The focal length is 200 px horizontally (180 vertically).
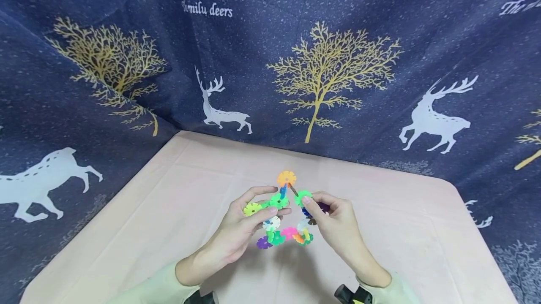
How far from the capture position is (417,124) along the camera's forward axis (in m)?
0.56

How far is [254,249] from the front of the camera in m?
0.46

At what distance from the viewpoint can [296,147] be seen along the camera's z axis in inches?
26.56

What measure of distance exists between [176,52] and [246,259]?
614 millimetres

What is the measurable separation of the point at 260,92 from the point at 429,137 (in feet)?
1.64

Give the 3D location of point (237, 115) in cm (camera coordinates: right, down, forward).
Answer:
(-10.4, -12.2, 59.6)

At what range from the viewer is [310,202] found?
1.090 feet

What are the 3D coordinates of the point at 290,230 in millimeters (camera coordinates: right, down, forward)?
(34, 159, 360)

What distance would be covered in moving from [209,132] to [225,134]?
6.6 centimetres

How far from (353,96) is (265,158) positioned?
0.35 metres

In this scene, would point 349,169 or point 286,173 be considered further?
point 349,169

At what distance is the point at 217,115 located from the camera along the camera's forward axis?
591 mm

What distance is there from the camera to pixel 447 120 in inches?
20.71

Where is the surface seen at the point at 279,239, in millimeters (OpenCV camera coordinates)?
(14, 172, 353)

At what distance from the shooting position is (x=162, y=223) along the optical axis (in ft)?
1.63

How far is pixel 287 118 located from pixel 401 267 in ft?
1.68

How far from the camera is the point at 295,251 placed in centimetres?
47.2

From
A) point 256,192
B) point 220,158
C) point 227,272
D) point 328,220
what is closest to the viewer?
point 328,220

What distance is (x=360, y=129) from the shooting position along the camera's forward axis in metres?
0.56

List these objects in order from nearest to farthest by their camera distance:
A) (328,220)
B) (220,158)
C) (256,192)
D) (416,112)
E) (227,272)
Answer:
(328,220) < (256,192) < (227,272) < (416,112) < (220,158)

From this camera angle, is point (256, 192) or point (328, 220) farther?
point (256, 192)

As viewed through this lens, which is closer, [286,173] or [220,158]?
[286,173]

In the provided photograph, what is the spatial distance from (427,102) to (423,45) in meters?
0.18
